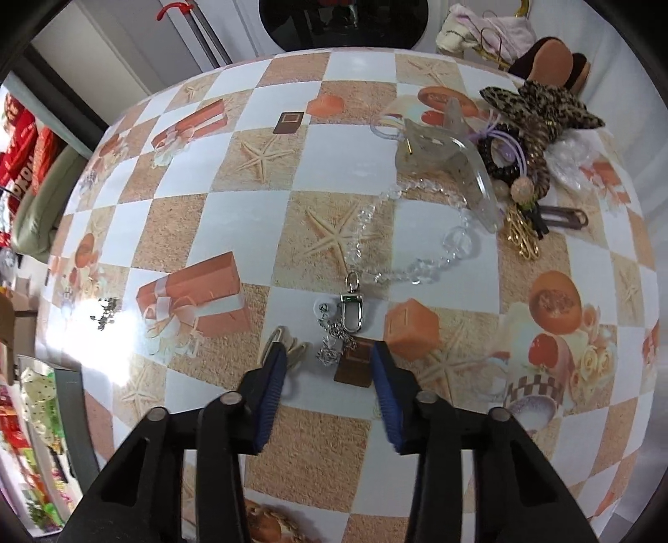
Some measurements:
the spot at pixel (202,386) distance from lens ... 13.6 cm.
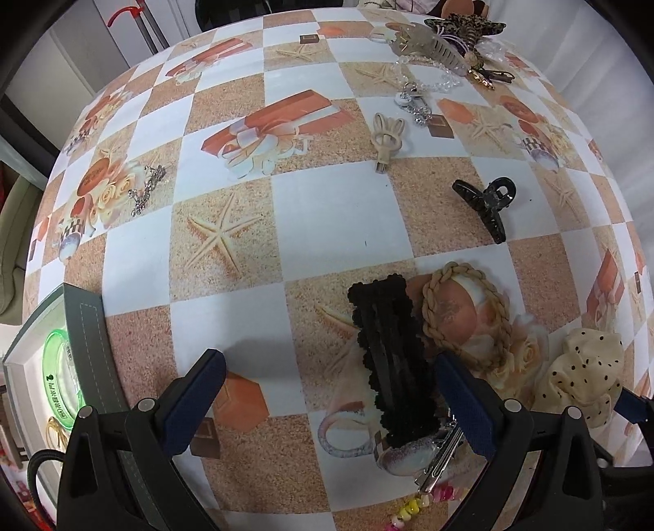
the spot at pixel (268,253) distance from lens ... 12.4 cm.
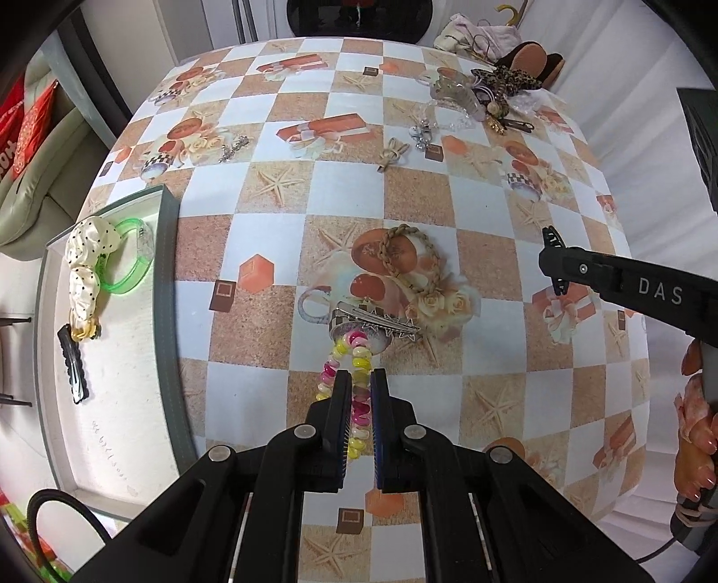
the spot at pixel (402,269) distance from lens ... 22.0 cm.
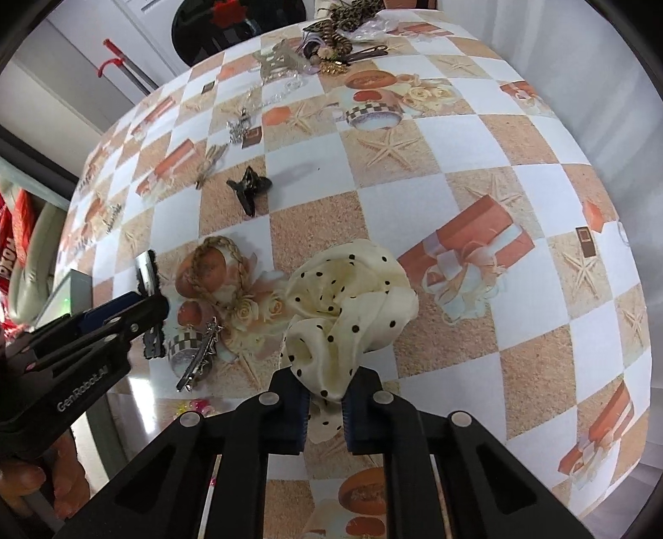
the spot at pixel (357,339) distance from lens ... 8.7 cm.
